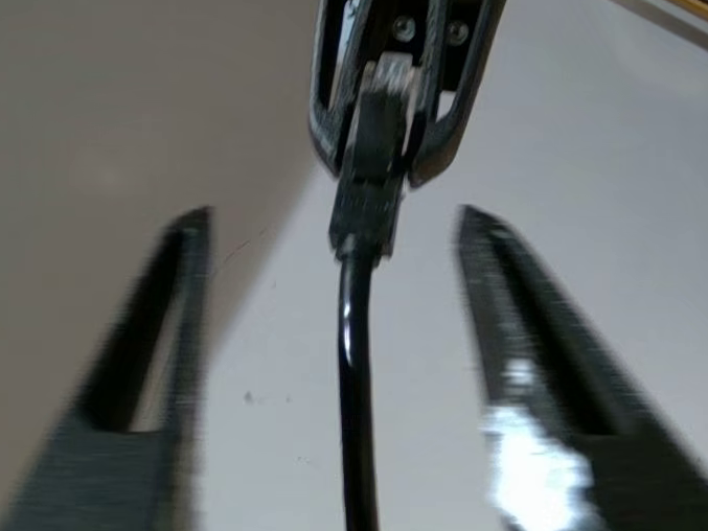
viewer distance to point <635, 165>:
546mm.
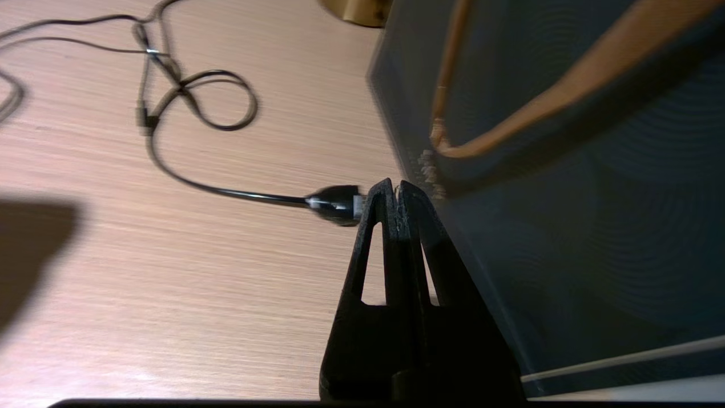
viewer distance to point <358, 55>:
407mm.
